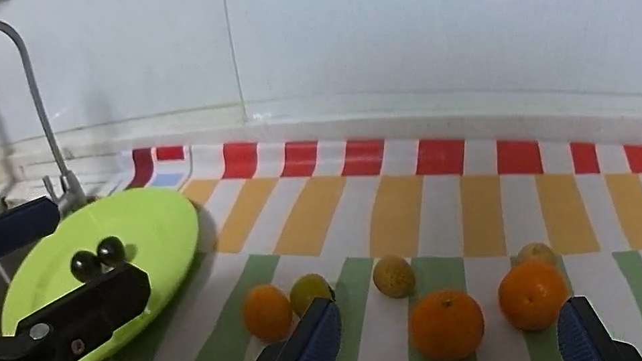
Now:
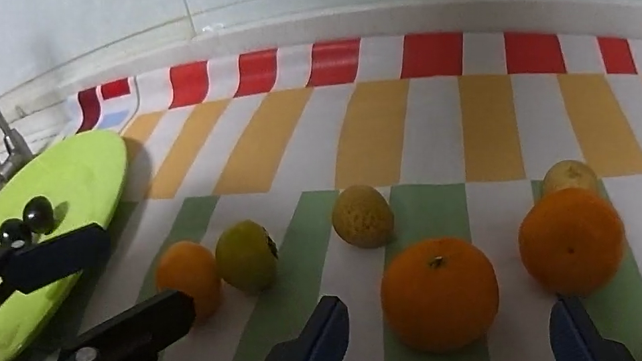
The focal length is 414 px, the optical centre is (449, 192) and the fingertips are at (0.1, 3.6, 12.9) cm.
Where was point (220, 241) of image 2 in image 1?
[294, 287]
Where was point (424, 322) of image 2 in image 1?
[437, 341]
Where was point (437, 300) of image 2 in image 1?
[446, 327]
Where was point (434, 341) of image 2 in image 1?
[443, 354]
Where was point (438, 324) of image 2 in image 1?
[446, 341]
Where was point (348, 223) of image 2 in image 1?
[386, 279]
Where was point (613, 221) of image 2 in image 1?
[562, 283]
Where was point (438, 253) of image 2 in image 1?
[447, 298]
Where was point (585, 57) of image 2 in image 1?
[559, 160]
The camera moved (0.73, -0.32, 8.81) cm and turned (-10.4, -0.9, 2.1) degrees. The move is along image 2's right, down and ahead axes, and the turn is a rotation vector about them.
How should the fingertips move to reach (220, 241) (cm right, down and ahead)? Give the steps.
Same point in image 1: (294, 287)
Lens distortion: too large to triangulate
Depth by eye: about 15.3 cm
Right of the camera: about -9.6 cm
Down from the camera: about 2.0 cm
From the fingertips = (right, down, depth) - fingertips = (-9.6, 2.0, 15.3) - (0.1, 3.6, 12.9) = (-9.7, -1.6, 2.4) cm
Between the fingers? no
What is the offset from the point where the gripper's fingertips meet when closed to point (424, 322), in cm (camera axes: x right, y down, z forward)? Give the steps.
Same point in image 1: (437, 341)
Lens distortion: small
Without the rotation = (437, 341) rotated by (10.4, 0.9, -2.1) degrees = (448, 261)
Disparity in y = 261 - 322 = -61 px
Pixels from centre = 261 - 192 = 69 px
Depth = (focal length * move down - pixels from centre * move ahead) / disparity = (414 * (-0.32) - 69 * 8.81) / (-61) = (-132.48 - 607.89) / (-61) = -740.37 / (-61) = 12.1 cm
Right of the camera = (x - centre x) * depth / focal length = (424 - 449) * 12.1 / 414 = -0.7 cm
Down from the camera = (y - centre y) * depth / focal length = (322 - 192) * 12.1 / 414 = 3.8 cm
From the fingertips = (right, down, depth) - fingertips = (-0.7, 3.8, 12.1) - (0.1, 3.6, 12.9) = (-0.8, 0.2, -0.8) cm
Between the fingers? yes
